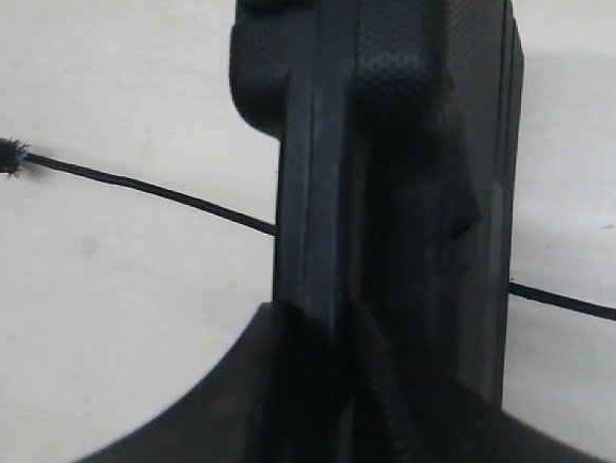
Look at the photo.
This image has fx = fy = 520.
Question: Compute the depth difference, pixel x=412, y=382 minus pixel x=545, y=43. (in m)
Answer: -0.197 metres

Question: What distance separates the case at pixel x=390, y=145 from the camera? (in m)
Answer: 0.115 metres

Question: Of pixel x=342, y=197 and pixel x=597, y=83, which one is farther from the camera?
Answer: pixel x=597, y=83

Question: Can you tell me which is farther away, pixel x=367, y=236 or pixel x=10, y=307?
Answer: pixel x=10, y=307

